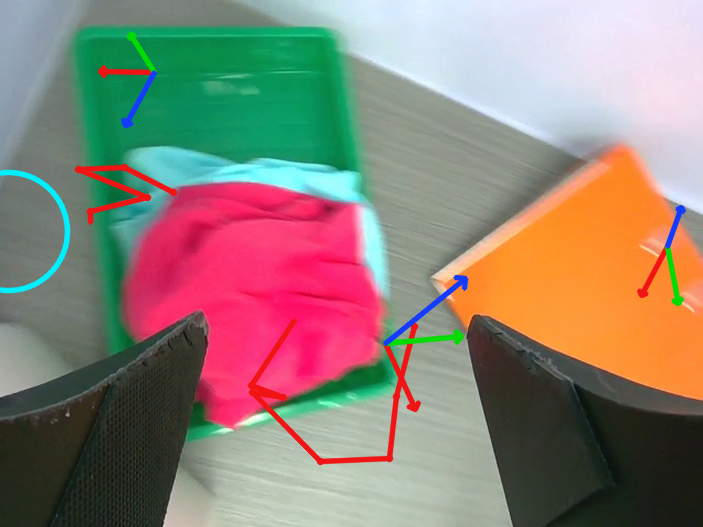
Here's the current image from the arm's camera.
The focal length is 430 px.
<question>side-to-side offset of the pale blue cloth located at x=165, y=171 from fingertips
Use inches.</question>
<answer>6.9 inches left</answer>
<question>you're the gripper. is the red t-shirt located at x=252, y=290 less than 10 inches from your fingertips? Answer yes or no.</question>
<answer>yes</answer>
